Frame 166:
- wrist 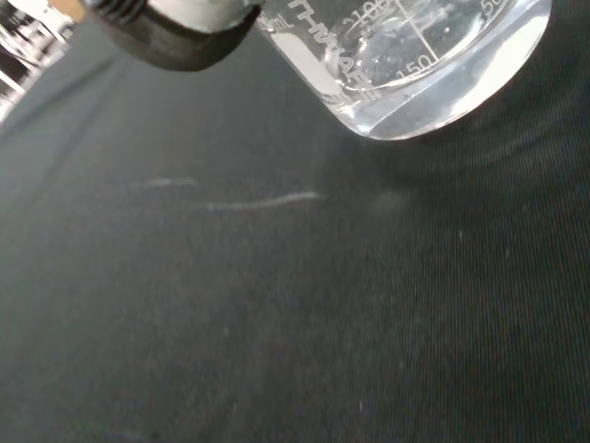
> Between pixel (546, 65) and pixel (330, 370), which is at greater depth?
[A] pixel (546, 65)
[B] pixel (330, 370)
[A] pixel (546, 65)
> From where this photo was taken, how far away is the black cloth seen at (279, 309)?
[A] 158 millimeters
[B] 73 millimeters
[A] 158 millimeters
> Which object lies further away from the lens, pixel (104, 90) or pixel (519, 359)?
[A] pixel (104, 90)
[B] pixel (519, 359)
[A] pixel (104, 90)
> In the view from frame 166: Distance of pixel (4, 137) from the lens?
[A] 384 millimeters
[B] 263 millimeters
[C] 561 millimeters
[C] 561 millimeters
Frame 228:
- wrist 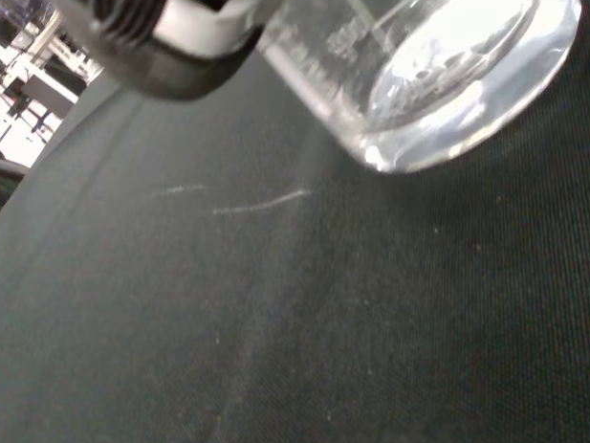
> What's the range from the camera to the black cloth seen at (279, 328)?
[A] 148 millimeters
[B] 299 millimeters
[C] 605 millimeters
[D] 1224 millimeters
[A] 148 millimeters
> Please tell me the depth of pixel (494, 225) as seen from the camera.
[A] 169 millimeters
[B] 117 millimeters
[B] 117 millimeters
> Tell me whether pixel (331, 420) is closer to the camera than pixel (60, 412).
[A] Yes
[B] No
[A] Yes
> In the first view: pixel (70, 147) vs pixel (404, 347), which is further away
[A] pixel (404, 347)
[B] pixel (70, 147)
[B] pixel (70, 147)
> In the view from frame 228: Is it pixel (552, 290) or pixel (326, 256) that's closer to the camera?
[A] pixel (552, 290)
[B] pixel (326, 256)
[A] pixel (552, 290)
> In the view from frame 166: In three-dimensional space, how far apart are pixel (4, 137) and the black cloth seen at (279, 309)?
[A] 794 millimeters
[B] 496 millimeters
[B] 496 millimeters
